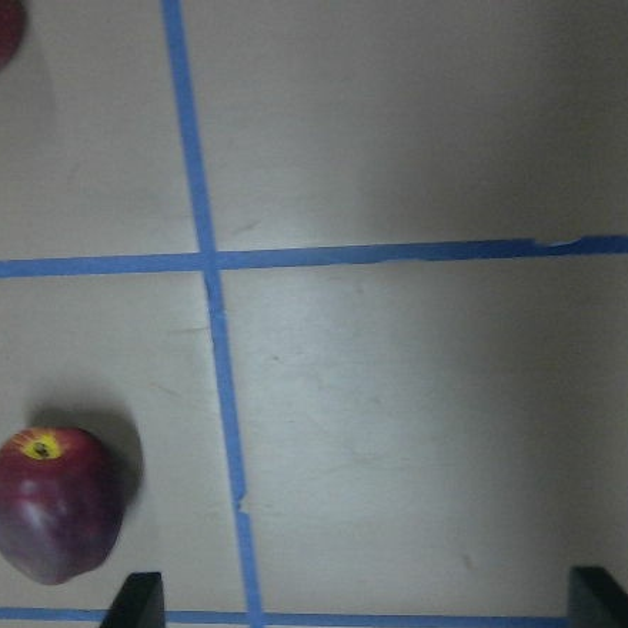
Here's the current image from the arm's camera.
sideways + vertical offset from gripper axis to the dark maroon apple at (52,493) 0.15 m left, then 0.04 m down.
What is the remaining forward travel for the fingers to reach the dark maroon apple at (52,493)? 0.18 m forward.
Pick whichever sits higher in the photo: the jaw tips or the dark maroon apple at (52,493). The dark maroon apple at (52,493).
